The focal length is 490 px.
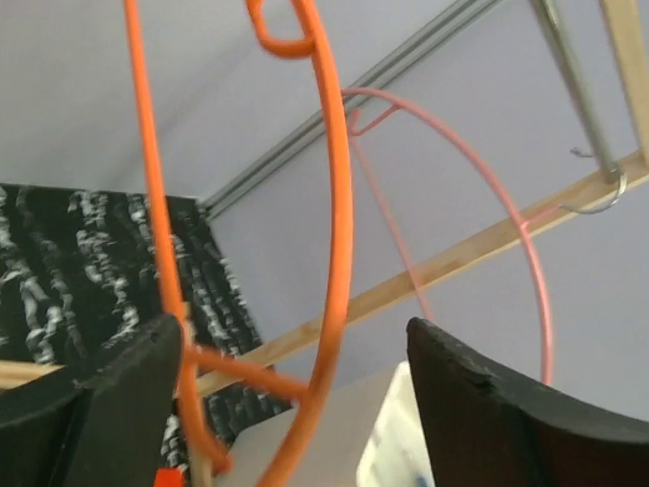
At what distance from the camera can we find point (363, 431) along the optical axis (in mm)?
502

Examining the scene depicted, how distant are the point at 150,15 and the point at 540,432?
20.43 inches

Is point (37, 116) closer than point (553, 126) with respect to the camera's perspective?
Yes

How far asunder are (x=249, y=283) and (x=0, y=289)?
0.439 m

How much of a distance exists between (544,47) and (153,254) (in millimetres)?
645

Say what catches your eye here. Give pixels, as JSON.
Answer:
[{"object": "pink hanger", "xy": [521, 224]}, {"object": "empty orange hanger", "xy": [340, 209]}]

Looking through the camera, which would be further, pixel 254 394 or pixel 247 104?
pixel 254 394

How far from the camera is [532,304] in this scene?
707 millimetres

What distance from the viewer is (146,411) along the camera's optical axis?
0.112 m

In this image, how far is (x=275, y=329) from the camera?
0.870 meters

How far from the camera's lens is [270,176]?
2.949 feet

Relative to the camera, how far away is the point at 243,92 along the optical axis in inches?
26.71

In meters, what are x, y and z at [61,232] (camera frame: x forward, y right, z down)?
(0.627, -0.349, -0.015)

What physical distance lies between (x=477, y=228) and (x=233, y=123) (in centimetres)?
40.1

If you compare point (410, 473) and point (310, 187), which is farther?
point (310, 187)

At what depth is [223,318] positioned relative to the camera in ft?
2.619

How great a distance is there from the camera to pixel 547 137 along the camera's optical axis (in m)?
0.695

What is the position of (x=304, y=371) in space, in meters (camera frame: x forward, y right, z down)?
(0.847, -0.036, 0.227)
